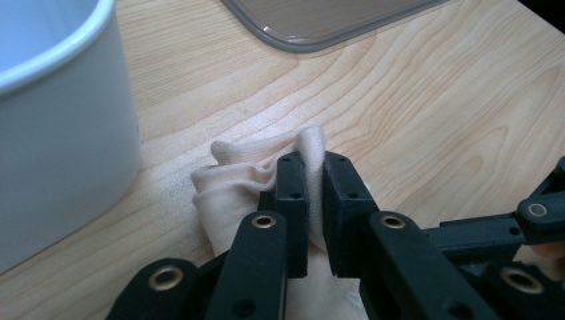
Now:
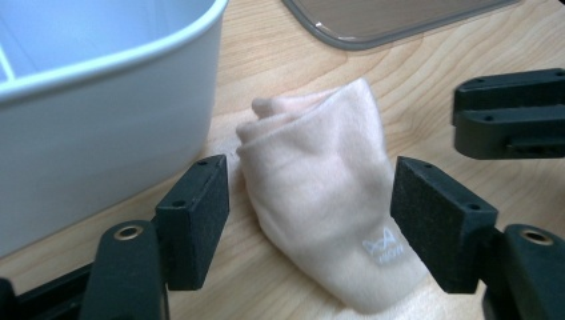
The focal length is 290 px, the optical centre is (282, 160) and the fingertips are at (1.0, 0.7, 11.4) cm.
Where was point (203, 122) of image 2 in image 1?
[126, 152]
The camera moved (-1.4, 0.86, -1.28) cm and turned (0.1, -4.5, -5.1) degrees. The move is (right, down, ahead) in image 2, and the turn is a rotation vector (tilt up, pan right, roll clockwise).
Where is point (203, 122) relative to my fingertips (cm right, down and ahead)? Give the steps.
In image 1: (126, 152)
Lens distortion: small
With the camera's turn undone = (126, 152) rotated by (-0.1, 4.5, 5.1) degrees = (155, 140)
Parallax in x = 155 - 203 = -48 px
Pixels from centre = 155 - 282 = -127 px
Depth = (focal length * move right - pixels from centre * move ahead) / parallax = (290 * (-1.4) - (-127) * (-1.28)) / (-48) = (-406 - 162.56) / (-48) = -568.56 / (-48) = 11.8 cm
Right of the camera = (x - centre x) * depth / focal length = (203 - 282) * 11.8 / 290 = -3.2 cm
Down from the camera = (y - centre y) * depth / focal length = (122 - 160) * 11.8 / 290 = -1.5 cm
Offset = (right, down, depth) - fingertips = (-3.2, -1.5, 11.8) - (1.0, 0.7, 11.4) = (-4.2, -2.2, 0.4) cm
Between the fingers? no
